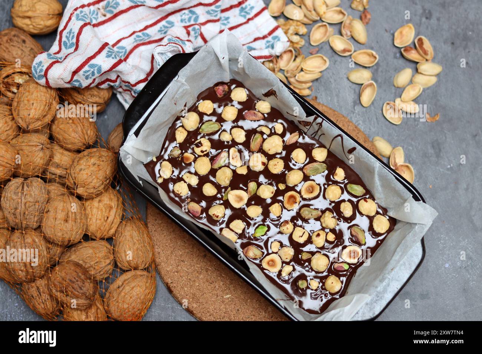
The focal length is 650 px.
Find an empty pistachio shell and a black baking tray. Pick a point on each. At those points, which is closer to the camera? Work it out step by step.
Empty pistachio shell: pixel (315, 63), depth: about 52.4 cm
Black baking tray: pixel (190, 227), depth: about 44.6 cm
Depths: 44.6 < 52.4
Closer to the camera: black baking tray
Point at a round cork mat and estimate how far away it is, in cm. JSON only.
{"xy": [208, 271], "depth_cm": 49.3}
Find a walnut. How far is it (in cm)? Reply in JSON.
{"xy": [29, 257], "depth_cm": 45.5}
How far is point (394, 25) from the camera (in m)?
0.539
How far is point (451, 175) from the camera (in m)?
0.526
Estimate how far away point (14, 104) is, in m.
0.473
